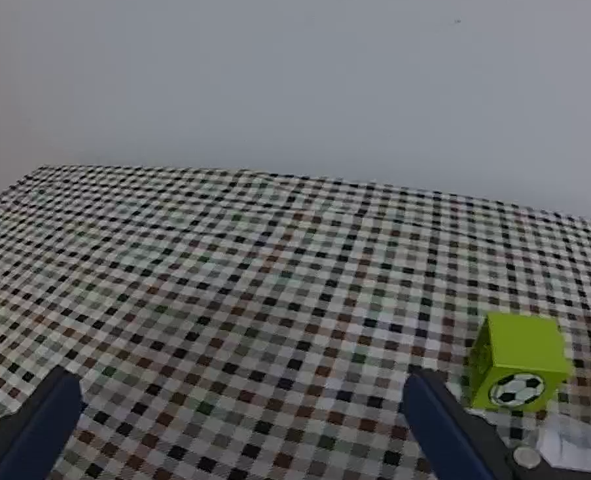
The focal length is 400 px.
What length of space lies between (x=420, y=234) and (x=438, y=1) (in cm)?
17.5

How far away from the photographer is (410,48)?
0.280m

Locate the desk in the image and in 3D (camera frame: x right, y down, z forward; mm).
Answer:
[187,284], at (-67, 28, 248)

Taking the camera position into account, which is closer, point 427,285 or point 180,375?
point 180,375

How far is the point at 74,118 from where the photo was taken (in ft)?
1.273

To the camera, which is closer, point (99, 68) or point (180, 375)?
point (180, 375)

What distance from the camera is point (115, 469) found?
148mm

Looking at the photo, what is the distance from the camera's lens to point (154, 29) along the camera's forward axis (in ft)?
1.031

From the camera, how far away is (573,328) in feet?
0.678

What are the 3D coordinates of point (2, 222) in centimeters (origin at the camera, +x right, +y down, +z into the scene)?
(-27.8, -1.8, 31.6)

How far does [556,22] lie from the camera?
0.228 m

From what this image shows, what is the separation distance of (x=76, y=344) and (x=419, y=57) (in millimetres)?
309

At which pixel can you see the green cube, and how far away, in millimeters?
(521, 363), 153 millimeters

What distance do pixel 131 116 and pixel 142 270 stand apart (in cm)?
19.5

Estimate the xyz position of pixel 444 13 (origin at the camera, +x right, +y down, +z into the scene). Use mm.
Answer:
(116, -167, 255)

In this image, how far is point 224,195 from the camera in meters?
0.336

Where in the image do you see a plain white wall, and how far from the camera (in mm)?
(252,9), 290 mm

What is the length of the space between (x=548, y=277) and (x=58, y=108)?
0.494 meters

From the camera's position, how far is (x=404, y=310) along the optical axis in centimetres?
22.7

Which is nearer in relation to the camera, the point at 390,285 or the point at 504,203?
the point at 390,285
